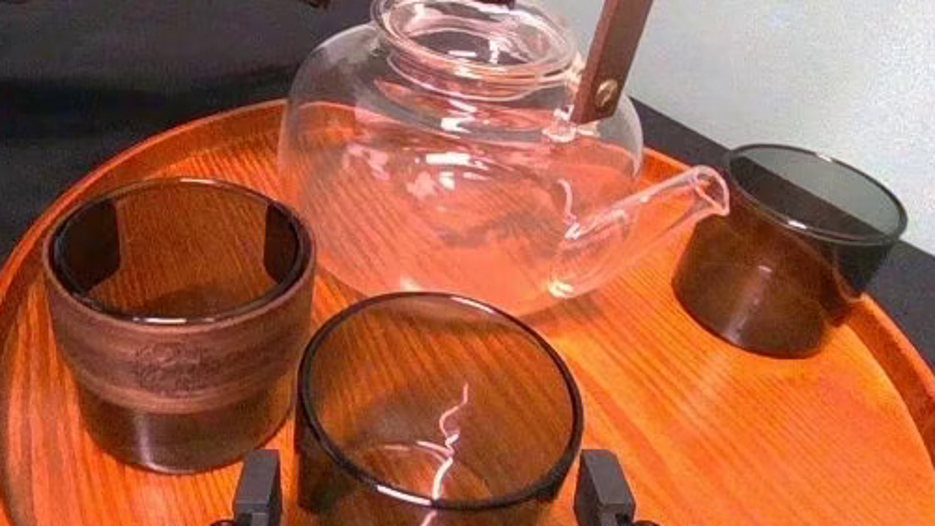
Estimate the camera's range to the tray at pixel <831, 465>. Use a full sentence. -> The tray at pixel <831, 465> sits 24.3 cm from the camera.
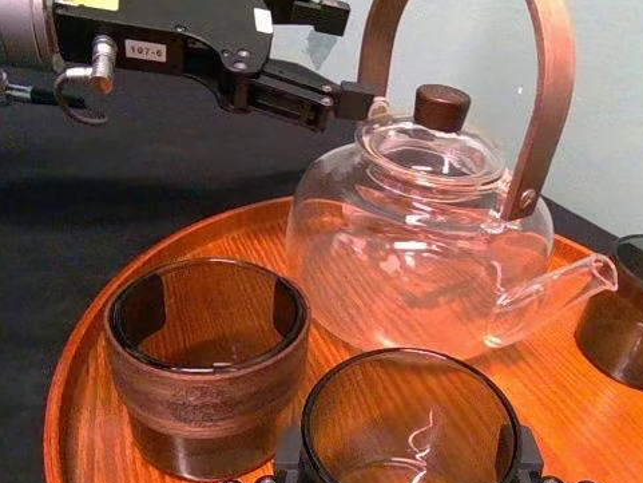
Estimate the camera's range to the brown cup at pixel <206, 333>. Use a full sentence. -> The brown cup at pixel <206, 333> sits 23.2 cm from the camera.
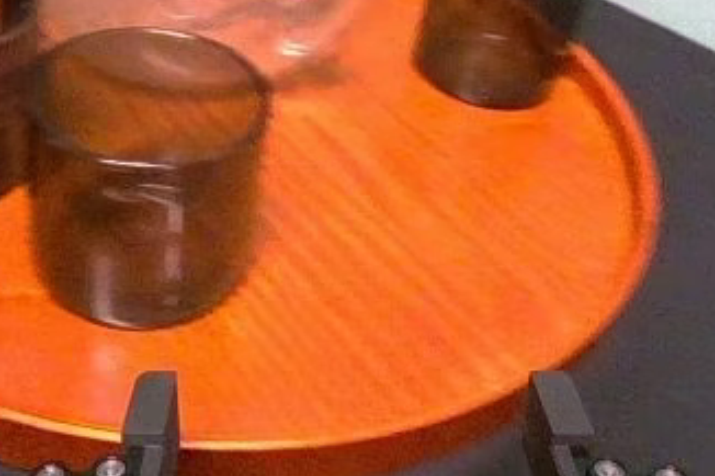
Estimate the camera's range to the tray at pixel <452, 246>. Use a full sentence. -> The tray at pixel <452, 246> sits 28.7 cm from the camera.
